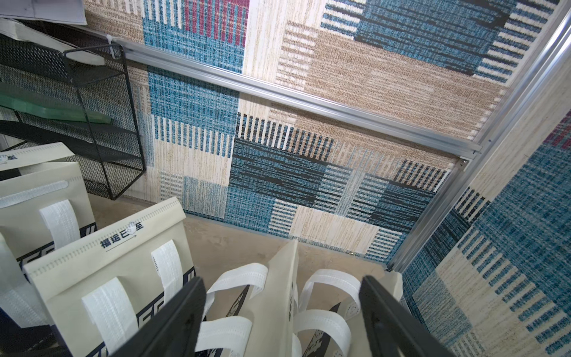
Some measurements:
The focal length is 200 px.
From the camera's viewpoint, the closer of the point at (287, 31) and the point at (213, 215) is the point at (287, 31).
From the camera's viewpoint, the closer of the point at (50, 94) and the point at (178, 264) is the point at (178, 264).
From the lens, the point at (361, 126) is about 18.9 in away.
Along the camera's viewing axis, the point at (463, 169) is 18.7 in out.
